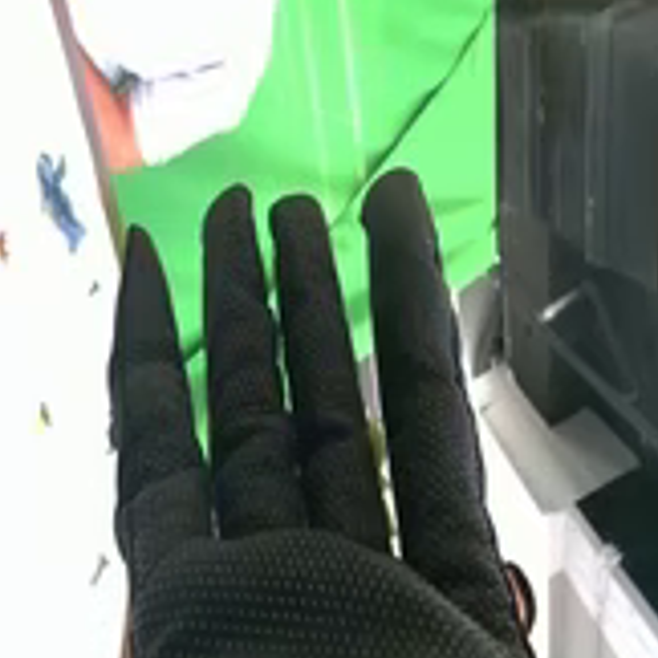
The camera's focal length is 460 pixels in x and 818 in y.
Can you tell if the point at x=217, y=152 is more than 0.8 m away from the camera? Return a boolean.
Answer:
True
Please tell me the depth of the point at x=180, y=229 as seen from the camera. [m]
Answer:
1.47 m
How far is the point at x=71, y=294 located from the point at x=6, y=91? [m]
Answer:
0.09 m
